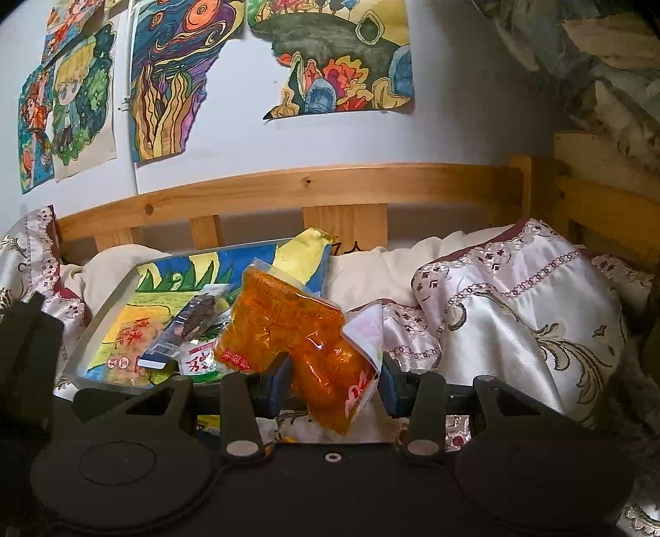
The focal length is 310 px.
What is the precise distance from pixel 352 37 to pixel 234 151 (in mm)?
276

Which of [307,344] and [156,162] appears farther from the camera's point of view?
[156,162]

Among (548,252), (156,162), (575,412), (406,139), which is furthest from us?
(156,162)

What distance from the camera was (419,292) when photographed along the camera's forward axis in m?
0.282

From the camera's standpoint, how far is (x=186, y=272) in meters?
0.461

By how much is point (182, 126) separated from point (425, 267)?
0.482m

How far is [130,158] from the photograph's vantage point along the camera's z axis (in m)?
0.484

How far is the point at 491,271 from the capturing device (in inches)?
10.13

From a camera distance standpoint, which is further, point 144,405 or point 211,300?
point 211,300

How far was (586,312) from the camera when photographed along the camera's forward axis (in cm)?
17.4

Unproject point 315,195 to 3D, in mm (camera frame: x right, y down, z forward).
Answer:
(-25, -125, 418)

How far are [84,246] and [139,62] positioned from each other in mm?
407

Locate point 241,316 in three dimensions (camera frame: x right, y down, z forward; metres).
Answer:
(-0.053, 0.018, 0.174)

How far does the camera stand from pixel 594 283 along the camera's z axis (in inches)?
7.00

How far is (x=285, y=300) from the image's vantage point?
0.559 feet

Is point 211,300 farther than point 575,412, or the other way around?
point 211,300

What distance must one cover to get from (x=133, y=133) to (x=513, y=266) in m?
0.663

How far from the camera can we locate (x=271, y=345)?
0.517 feet

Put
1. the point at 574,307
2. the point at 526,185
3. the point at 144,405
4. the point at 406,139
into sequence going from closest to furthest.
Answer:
the point at 144,405 < the point at 574,307 < the point at 526,185 < the point at 406,139

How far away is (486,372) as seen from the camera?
179 millimetres

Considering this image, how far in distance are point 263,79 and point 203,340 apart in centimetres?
41.4

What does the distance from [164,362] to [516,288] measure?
352 millimetres

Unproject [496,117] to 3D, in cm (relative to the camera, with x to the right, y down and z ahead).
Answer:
(26.1, -27.0, 39.3)
